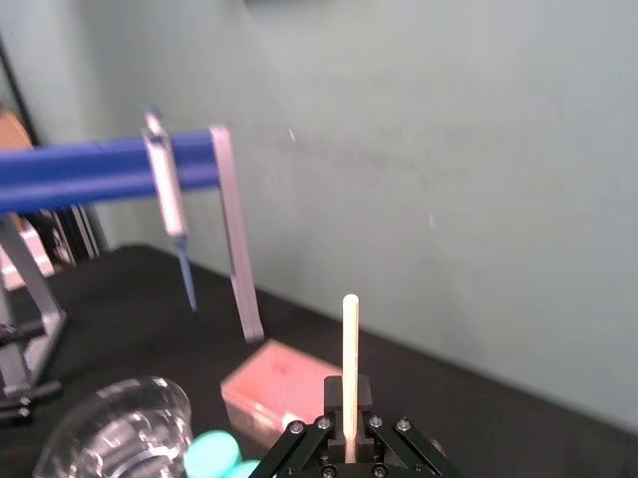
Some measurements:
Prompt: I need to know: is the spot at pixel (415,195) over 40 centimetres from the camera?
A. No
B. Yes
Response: B. Yes

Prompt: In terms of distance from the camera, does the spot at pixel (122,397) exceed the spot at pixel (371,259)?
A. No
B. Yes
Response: A. No

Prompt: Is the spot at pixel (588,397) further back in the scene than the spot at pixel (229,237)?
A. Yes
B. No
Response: A. Yes

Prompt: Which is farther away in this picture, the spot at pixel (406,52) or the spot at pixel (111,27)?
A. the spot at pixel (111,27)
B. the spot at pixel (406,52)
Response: A. the spot at pixel (111,27)

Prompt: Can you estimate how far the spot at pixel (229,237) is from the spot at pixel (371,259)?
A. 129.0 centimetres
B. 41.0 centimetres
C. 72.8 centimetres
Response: B. 41.0 centimetres

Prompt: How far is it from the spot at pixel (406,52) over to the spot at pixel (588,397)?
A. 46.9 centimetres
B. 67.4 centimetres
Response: B. 67.4 centimetres

